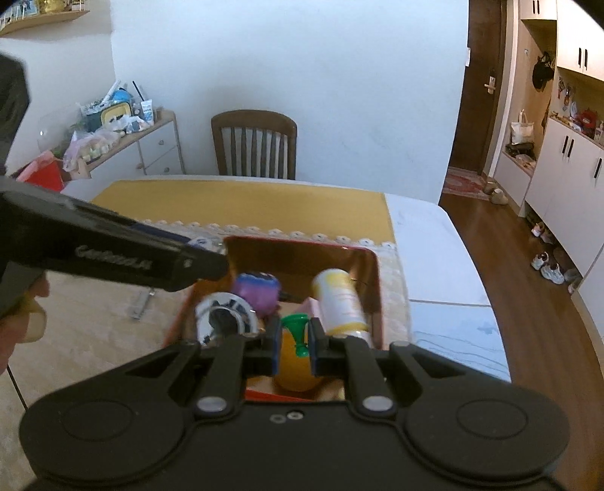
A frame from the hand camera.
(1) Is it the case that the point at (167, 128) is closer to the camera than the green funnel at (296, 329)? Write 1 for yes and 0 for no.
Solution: 0
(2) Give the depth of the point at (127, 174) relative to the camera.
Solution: Its depth is about 0.874 meters.
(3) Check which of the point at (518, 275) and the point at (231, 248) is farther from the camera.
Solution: The point at (518, 275), I'd say.
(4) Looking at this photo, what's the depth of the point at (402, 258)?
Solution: The depth is 0.386 meters.
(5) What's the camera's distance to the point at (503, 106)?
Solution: Close to 1.835 meters.
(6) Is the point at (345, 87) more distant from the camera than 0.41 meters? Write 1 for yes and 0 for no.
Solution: 1
